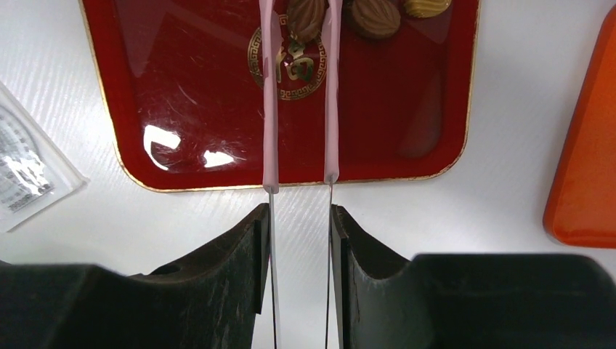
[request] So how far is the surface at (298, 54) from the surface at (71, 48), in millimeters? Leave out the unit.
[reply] 153
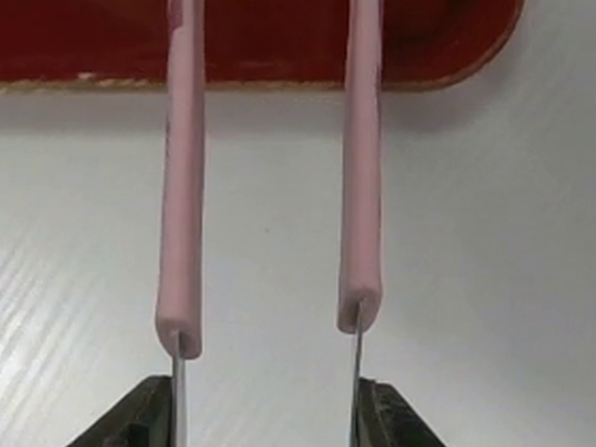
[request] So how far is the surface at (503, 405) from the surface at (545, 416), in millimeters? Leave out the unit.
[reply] 14
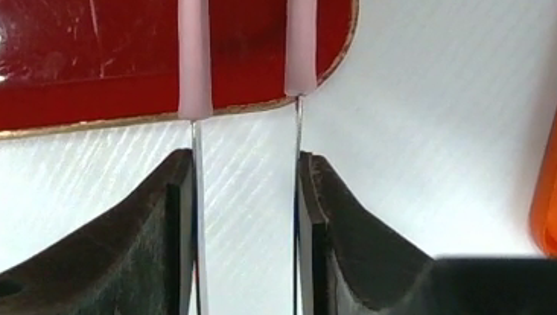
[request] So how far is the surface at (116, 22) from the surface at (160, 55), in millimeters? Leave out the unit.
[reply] 17
